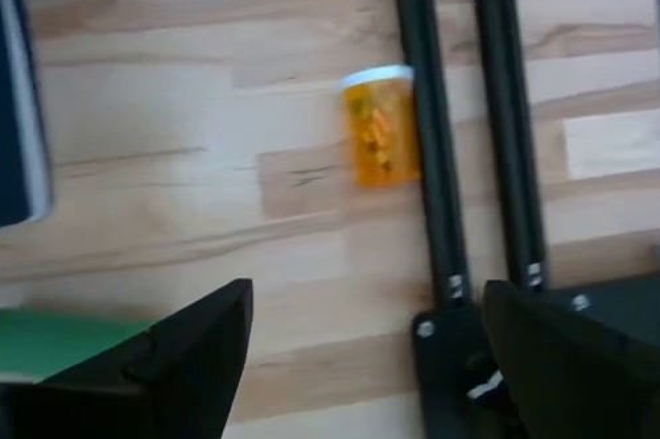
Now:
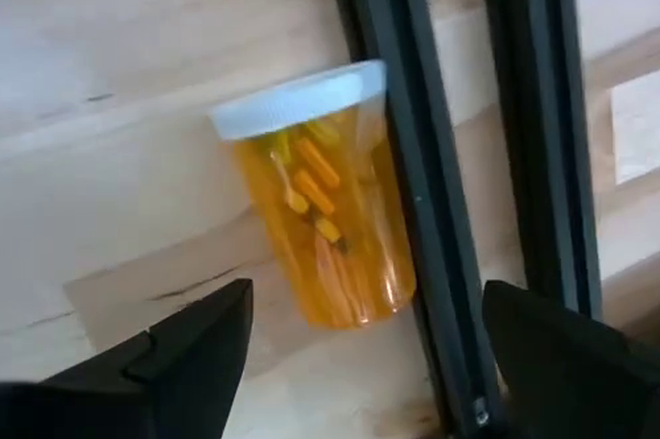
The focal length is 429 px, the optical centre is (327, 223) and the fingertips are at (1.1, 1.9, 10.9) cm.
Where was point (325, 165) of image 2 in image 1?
[383, 121]
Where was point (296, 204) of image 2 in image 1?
[367, 139]
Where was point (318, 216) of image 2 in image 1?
[377, 147]
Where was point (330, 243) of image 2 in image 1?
[381, 163]
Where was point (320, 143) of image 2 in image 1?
[382, 110]
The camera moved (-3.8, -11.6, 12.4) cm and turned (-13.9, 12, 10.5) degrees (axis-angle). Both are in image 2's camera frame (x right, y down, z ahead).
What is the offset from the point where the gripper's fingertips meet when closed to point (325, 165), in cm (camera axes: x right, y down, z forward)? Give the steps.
In image 1: (383, 121)
Lens distortion: small
With the camera's turn undone = (383, 121) rotated by (13.9, -12, -10.5) degrees = (262, 1)
Shift in y = 1 - 165 = -164 px
Pixels from centre = 1 - 223 = -222 px
Depth = (focal length * move down - pixels from centre * move ahead) / shift = (429 * (-11.6) - (-222) * 12.4) / (-164) = (-4976.4 - (-2752.8)) / (-164) = -2223.6 / (-164) = 13.6 cm
Right of the camera = (x - centre x) * depth / focal length = (325 - 327) * 13.6 / 429 = -0.1 cm
Down from the camera = (y - centre y) * depth / focal length = (165 - 223) * 13.6 / 429 = -1.8 cm
From the fingertips = (right, down, depth) - fingertips = (-0.1, -1.8, 13.6) - (1.1, 1.9, 10.9) = (-1.2, -3.7, 2.7) cm
Is that point where the fingertips would close? no
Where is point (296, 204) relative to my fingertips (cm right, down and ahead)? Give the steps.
In image 1: (367, 139)
Lens distortion: small
With the camera's turn undone = (367, 139) rotated by (13.9, -12, -10.5) degrees = (249, 24)
Shift in y = 24 - 204 = -180 px
Pixels from centre = 24 - 223 = -199 px
Depth = (focal length * move down - pixels from centre * move ahead) / shift = (429 * (-11.6) - (-199) * 12.4) / (-180) = (-4976.4 - (-2467.6)) / (-180) = -2508.8 / (-180) = 13.9 cm
Right of the camera = (x - centre x) * depth / focal length = (296 - 327) * 13.9 / 429 = -1.0 cm
Down from the camera = (y - centre y) * depth / focal length = (204 - 223) * 13.9 / 429 = -0.6 cm
From the fingertips = (right, down, depth) - fingertips = (-1.0, -0.6, 13.9) - (1.1, 1.9, 10.9) = (-2.1, -2.5, 3.0) cm
Is that point where the fingertips would close? no
